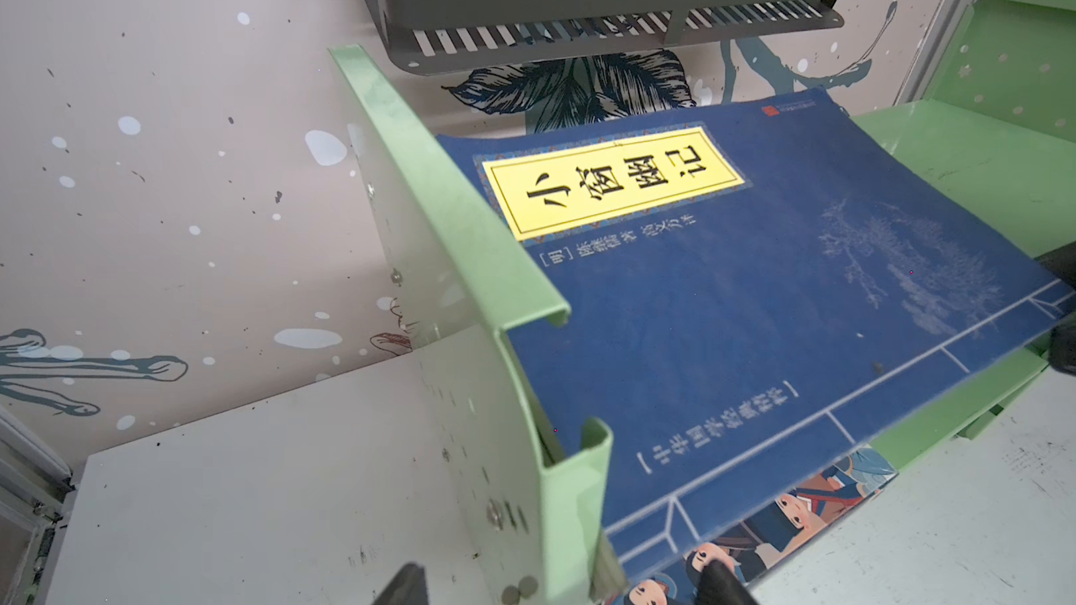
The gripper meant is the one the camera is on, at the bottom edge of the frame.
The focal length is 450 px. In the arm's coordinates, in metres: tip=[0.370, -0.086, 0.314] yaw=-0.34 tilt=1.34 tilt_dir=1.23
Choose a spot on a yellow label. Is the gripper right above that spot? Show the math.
Yellow label: at (565, 189)
Spot straight below the gripper: (556, 583)
Offset right in the image: about 0.003 m
Offset up in the image: about 0.102 m
Image right, in the arm's axes = (cos(yaw), sin(yaw)) = (cos(-0.34), sin(-0.34)) = (0.943, -0.333)
Image up, in the arm's axes = (-sin(yaw), cos(yaw)) = (0.333, 0.943)
Move = offset right * image right + offset up * image up = 0.003 * (0.943, -0.333) + 0.102 * (0.333, 0.943) = (0.037, 0.095) m
Target = tip + move = (0.370, -0.086) + (0.037, 0.095) = (0.407, 0.009) m
Distance to move = sqrt(0.037^2 + 0.095^2) = 0.102 m
Lined up (within 0.02 m)? 0.102 >= 0.02, so no
